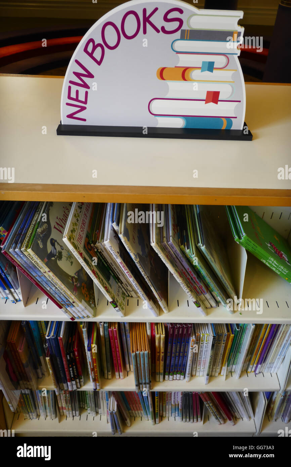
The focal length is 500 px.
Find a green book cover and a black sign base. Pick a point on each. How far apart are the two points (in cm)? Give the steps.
Green book cover: at (214, 243), depth ≈ 136.3 cm
Black sign base: at (153, 133), depth ≈ 119.5 cm
Gap across the image ≈ 31.4 cm
Depth gap = 136.3 − 119.5 = 16.8 cm
Straight-line distance = √(gap across the image² + depth gap²) = √(31.4² + 16.8²) = 35.6 cm
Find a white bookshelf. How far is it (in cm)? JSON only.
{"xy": [135, 427], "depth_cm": 169.1}
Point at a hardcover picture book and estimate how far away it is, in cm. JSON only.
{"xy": [61, 256], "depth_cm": 125.4}
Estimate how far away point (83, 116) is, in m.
1.206
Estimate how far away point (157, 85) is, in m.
1.173
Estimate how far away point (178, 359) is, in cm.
148.2
